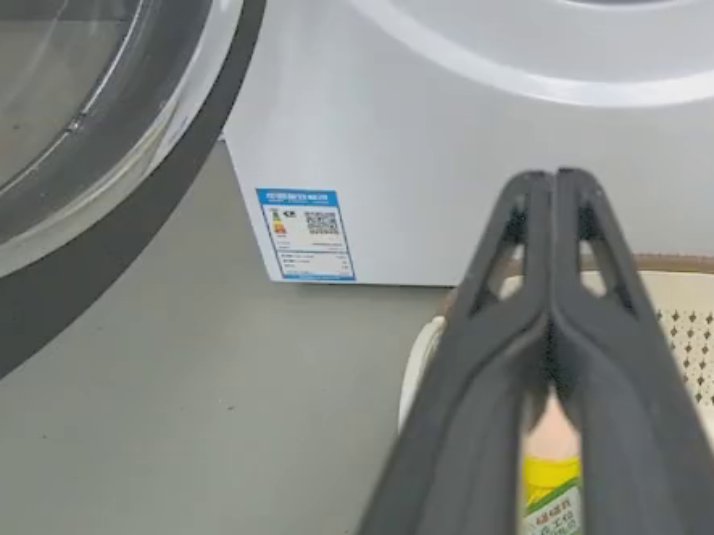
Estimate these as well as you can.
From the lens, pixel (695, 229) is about 61.3cm away.
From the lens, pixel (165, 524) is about 66.7cm away.
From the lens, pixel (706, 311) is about 55.8cm away.
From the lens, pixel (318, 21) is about 56.4cm away.
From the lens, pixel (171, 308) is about 82.9cm away.
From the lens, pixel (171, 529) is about 66.1cm away.
